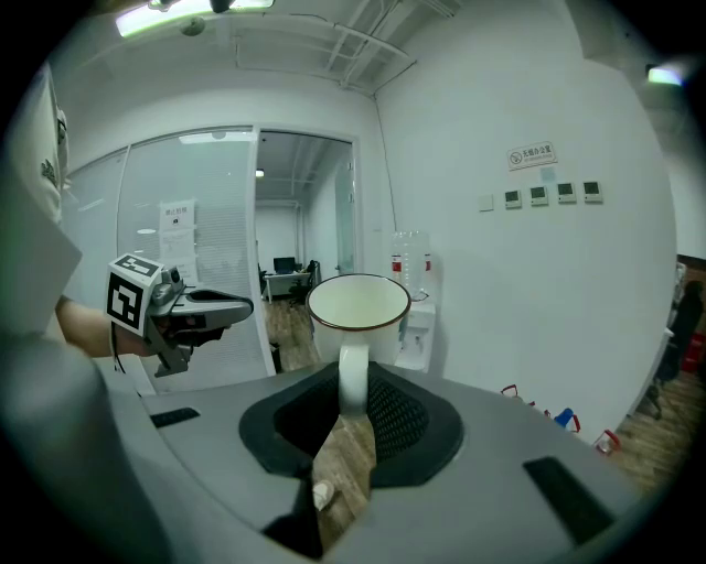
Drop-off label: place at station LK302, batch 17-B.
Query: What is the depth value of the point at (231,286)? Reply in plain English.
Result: From where the picture was taken, the point at (231,286) is about 113.3 cm away.
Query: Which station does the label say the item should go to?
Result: The label says it should go to station LK302.
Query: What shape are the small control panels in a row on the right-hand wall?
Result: They are roughly square.
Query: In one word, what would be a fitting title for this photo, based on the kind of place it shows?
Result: Office
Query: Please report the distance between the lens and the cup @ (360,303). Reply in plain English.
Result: The cup @ (360,303) sits 13.5 cm from the camera.
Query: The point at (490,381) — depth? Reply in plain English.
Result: The point at (490,381) has a depth from the camera of 75.5 cm.
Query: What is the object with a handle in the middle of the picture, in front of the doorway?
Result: It is a white mug with a dark rim.
